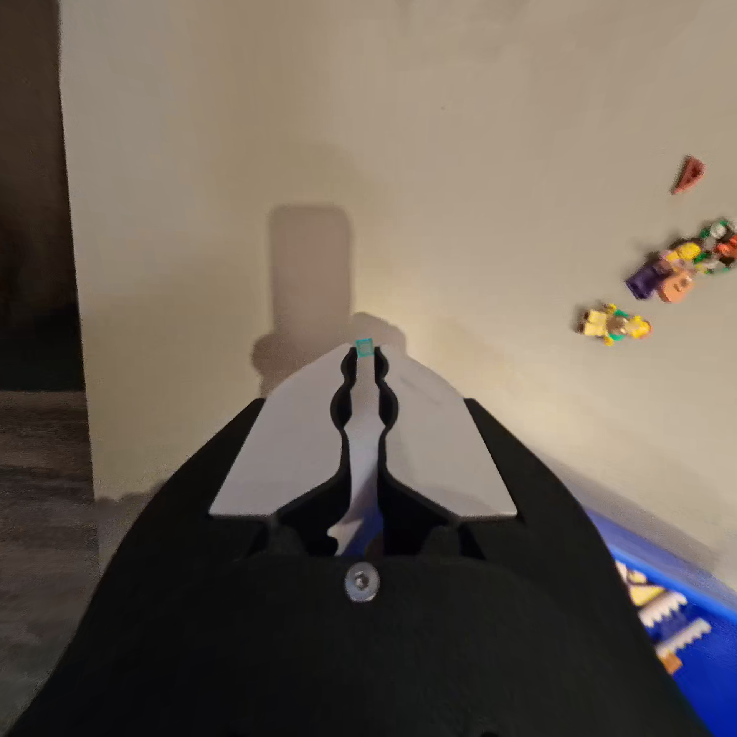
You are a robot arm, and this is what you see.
<question>Looking at this photo, would you say the grey table near (x=478, y=159) is nearer to the camera than pixel (x=458, y=408)? Write 1 for yes and 0 for no.</question>
<answer>0</answer>
<question>Depth estimate for pixel (x=152, y=512), please. Use cm.</question>
<answer>6.4</answer>
<question>What's the depth to pixel (x=462, y=403) (cm)?</question>
<answer>9.4</answer>
<question>Pixel (x=211, y=460) and pixel (x=33, y=99): which is further from the camera?</question>
<answer>pixel (x=33, y=99)</answer>
<question>Please give distance of pixel (x=101, y=263) from pixel (x=152, y=512). Use cm.</question>
<answer>18.5</answer>
<question>Pixel (x=198, y=102) — depth (cm)?</question>
<answer>16.8</answer>
<question>Distance of pixel (x=101, y=263) from camera < 9.9 centimetres? Write 1 for yes and 0 for no.</question>
<answer>0</answer>
